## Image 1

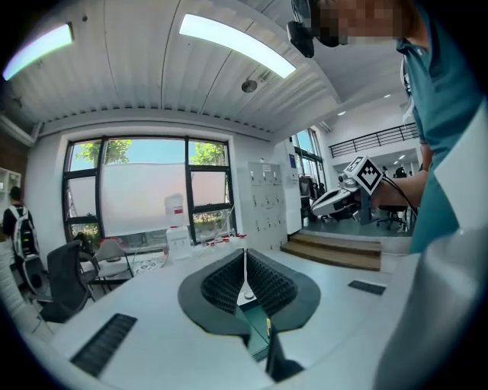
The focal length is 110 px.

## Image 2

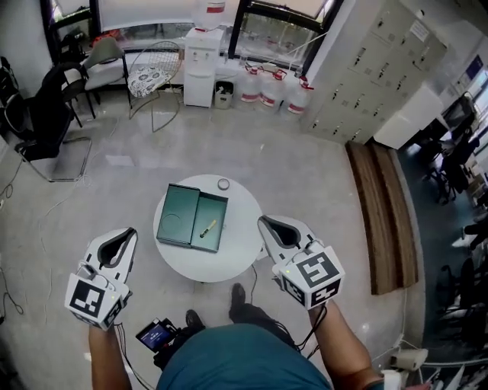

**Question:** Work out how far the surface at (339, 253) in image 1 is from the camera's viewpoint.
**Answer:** 185 cm

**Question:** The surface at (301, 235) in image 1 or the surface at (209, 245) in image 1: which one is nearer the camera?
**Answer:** the surface at (209, 245) in image 1

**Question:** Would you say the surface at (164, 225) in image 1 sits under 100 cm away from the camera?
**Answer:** no

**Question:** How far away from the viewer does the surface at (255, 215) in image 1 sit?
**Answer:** 237 cm

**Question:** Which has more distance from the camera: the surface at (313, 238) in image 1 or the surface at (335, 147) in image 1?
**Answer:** the surface at (335, 147) in image 1

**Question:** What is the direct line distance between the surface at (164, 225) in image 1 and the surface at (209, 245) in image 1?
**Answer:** 112 cm

